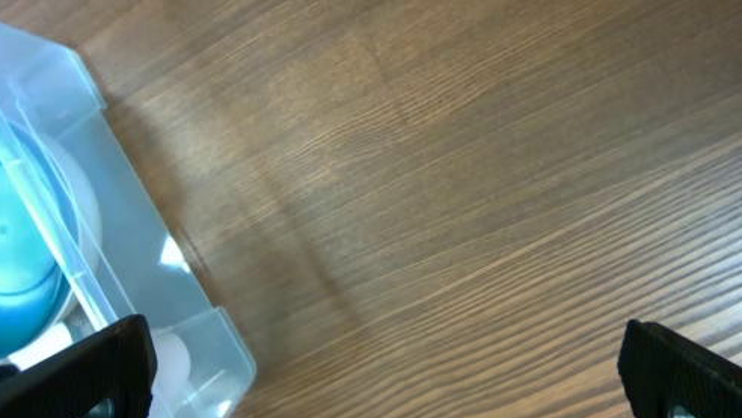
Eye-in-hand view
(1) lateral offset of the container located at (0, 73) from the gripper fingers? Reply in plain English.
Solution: 26.5 cm to the left, approximately.
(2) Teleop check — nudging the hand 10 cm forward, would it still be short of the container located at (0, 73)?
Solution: yes
